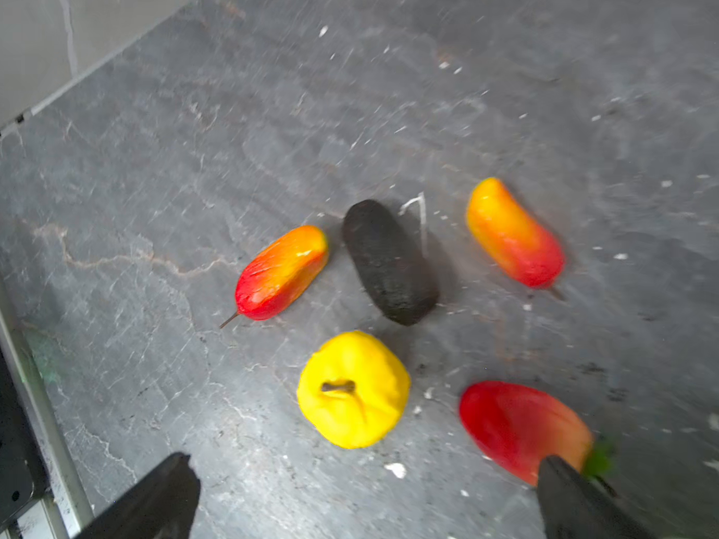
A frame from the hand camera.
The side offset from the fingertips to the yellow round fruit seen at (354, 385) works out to 1.4 centimeters to the left.
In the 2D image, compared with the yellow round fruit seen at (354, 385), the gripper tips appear lower.
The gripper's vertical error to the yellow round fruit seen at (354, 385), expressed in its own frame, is 5.7 centimeters down.
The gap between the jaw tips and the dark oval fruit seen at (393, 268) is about 14.3 centimeters.
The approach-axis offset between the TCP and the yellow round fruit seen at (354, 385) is 8.9 centimeters.
